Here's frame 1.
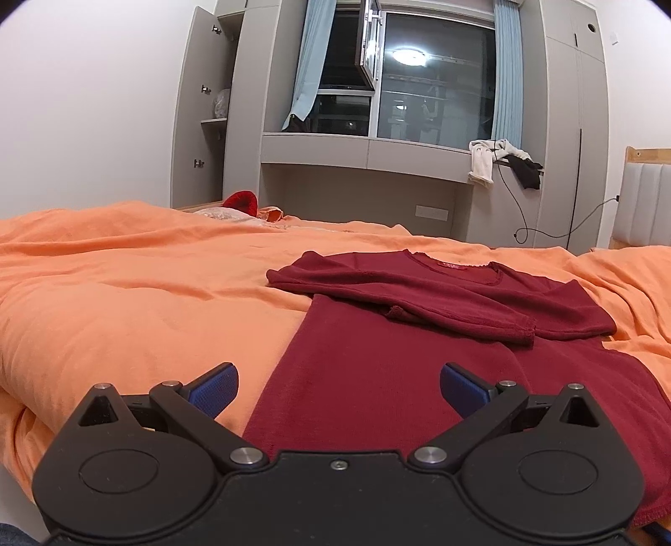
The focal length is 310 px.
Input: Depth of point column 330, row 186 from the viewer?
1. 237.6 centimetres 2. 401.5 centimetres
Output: 1
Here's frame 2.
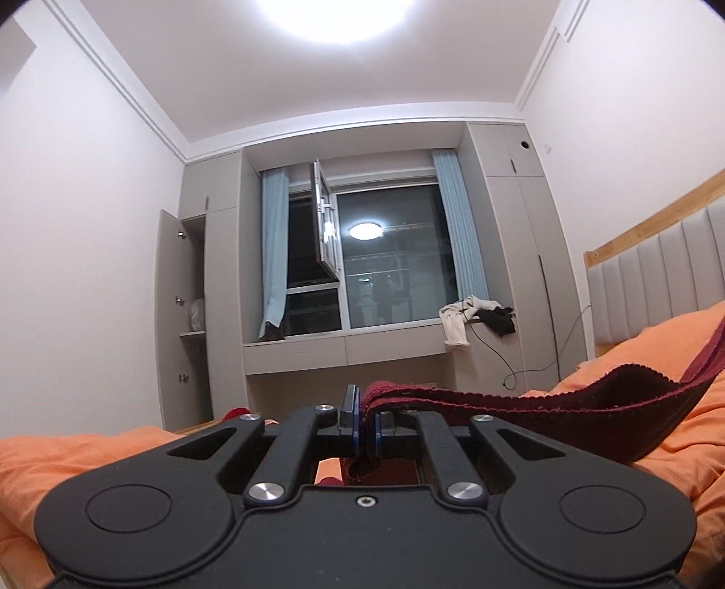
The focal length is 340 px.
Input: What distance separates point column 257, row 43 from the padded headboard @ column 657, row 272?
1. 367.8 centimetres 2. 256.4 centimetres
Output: 2
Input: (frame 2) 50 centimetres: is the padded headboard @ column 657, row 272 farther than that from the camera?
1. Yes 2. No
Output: 1
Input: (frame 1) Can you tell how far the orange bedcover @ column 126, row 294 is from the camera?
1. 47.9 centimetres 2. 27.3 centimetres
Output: 2
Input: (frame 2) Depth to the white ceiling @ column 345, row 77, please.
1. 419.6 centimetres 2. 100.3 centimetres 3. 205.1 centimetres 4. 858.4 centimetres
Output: 3
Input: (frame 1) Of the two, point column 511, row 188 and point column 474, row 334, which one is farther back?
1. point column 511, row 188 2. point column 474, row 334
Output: 1
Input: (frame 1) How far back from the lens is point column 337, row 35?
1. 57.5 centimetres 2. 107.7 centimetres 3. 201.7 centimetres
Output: 3
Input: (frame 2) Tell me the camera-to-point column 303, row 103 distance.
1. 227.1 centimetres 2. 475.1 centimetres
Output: 1
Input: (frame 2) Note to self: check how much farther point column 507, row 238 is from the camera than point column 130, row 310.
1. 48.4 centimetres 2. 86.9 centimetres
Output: 1
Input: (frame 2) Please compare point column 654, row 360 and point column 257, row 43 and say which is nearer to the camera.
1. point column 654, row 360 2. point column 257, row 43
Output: 1
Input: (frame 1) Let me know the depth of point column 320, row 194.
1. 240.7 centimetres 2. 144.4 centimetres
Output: 1
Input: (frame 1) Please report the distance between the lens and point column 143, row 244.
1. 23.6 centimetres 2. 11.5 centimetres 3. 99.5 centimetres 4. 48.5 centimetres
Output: 4
